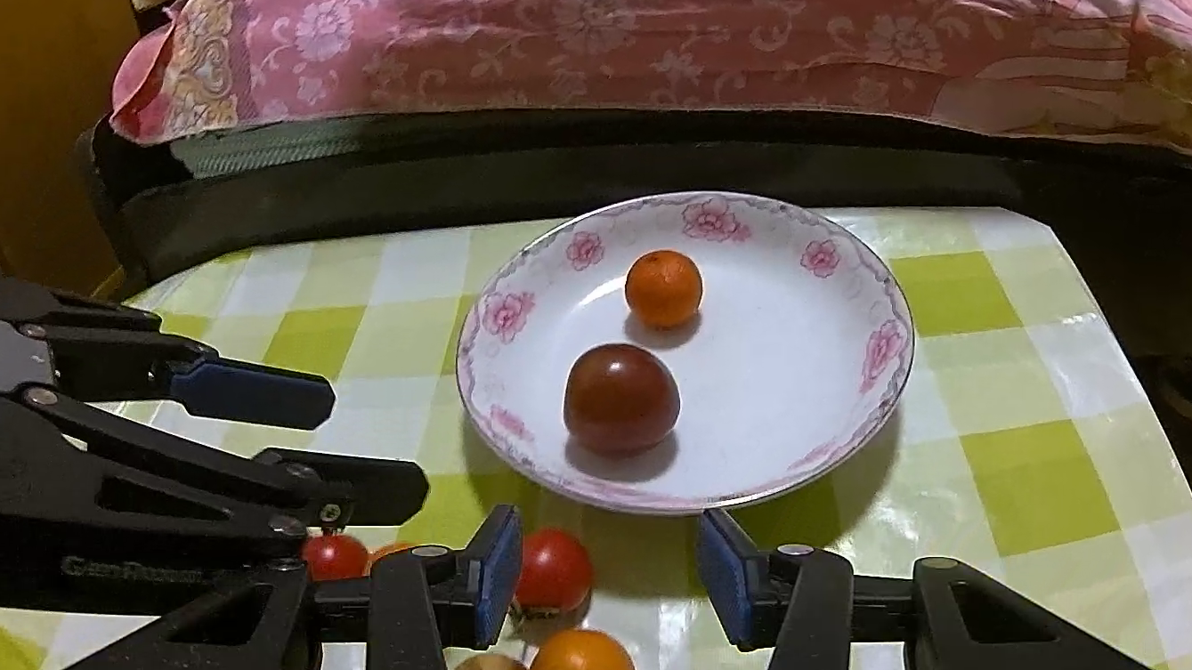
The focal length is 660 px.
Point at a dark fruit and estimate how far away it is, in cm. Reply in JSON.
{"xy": [624, 403], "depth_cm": 22.7}
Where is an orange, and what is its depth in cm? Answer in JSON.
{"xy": [663, 283], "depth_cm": 28.1}
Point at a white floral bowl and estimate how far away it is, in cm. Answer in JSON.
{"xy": [792, 363], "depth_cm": 26.9}
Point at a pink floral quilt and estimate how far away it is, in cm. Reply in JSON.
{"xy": [748, 5], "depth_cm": 29.6}
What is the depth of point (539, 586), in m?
0.201
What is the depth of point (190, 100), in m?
0.357
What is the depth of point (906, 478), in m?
0.229
